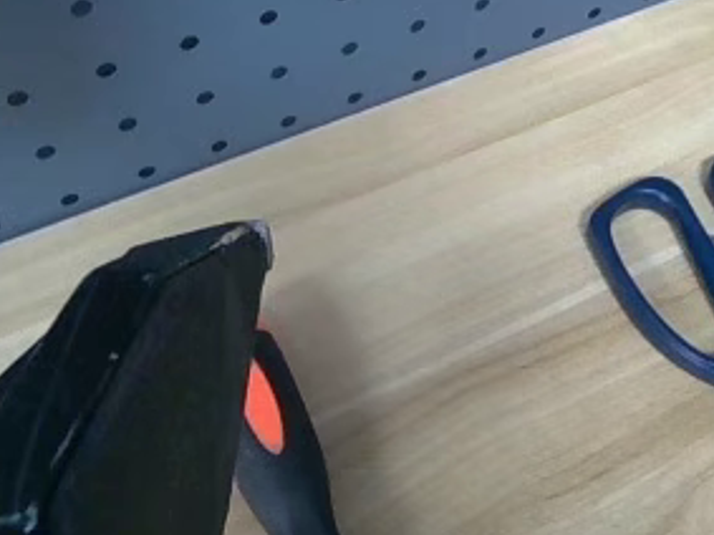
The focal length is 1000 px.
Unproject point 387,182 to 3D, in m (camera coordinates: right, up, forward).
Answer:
(0.011, 0.030, 0.353)

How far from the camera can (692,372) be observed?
0.304 meters

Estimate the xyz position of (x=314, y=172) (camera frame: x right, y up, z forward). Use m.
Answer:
(-0.014, 0.034, 0.358)

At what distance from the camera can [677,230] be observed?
33.4 centimetres

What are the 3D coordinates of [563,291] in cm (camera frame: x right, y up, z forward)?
(6.8, -0.8, 32.5)

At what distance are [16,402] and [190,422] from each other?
0.051 feet

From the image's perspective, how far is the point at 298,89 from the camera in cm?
37.7

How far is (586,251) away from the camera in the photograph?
13.07 inches

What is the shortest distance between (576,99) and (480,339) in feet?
0.349

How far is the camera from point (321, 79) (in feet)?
1.240

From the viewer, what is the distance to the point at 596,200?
1.122 feet

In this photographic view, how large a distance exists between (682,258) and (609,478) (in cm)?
8.2

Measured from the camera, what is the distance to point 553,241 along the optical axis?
33.5 centimetres

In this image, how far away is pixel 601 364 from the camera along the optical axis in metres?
0.311

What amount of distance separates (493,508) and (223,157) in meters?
0.174

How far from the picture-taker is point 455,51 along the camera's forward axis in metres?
0.393
